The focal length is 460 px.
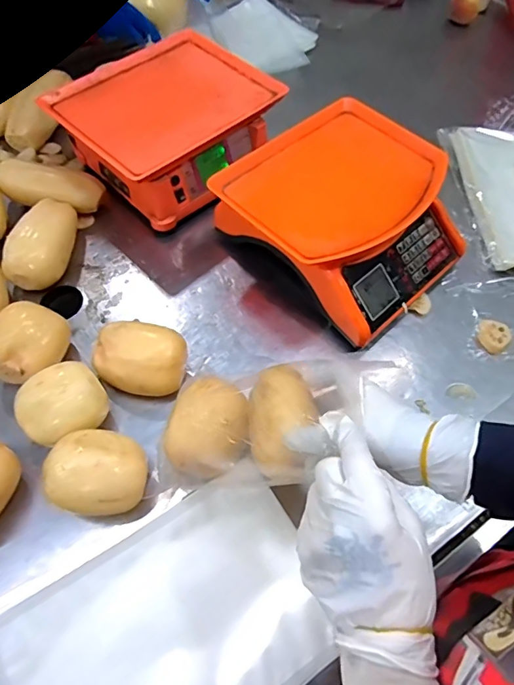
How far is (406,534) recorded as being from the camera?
301mm

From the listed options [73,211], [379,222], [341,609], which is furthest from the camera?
[73,211]

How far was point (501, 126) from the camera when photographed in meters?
0.848

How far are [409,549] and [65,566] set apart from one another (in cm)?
36.8

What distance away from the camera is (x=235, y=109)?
0.684 metres

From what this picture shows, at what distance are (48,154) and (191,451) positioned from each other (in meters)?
0.593

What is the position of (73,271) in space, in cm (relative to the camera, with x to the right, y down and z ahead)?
(-26.4, -10.2, 66.7)

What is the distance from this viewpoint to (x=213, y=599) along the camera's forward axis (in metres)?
0.459

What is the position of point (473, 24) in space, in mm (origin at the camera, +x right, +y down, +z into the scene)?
(475, -700, 1021)

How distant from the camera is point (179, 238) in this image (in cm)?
72.7

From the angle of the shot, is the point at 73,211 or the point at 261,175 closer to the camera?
the point at 261,175

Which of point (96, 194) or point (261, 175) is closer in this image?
point (261, 175)

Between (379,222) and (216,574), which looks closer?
(216,574)

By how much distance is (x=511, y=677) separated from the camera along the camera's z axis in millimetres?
228

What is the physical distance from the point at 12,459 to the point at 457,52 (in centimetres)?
112.7

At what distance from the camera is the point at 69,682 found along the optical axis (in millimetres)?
418

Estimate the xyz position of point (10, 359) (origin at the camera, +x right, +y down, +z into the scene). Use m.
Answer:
(-0.286, 0.019, 0.538)

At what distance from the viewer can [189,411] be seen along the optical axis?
487 mm

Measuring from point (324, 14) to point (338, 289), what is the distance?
0.799 metres

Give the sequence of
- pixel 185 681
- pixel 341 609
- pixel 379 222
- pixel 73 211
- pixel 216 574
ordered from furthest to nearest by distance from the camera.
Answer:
pixel 73 211
pixel 379 222
pixel 216 574
pixel 185 681
pixel 341 609

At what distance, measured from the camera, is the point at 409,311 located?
644 millimetres

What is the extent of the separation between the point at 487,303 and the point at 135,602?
58.2 cm

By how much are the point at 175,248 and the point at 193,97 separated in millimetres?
230
